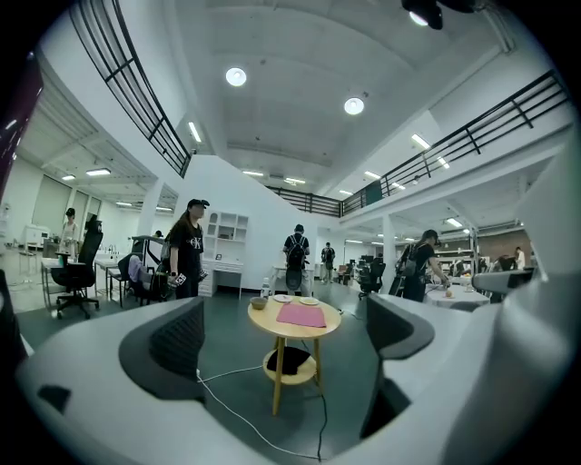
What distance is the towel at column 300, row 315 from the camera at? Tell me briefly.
Estimated at 0.76 m.
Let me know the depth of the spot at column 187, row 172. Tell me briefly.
The spot at column 187, row 172 sits about 3.21 m away.
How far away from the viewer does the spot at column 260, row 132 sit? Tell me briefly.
The camera is 5.19 m from the spot at column 260, row 132.
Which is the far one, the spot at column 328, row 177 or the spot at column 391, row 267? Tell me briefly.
The spot at column 328, row 177 sits farther back.
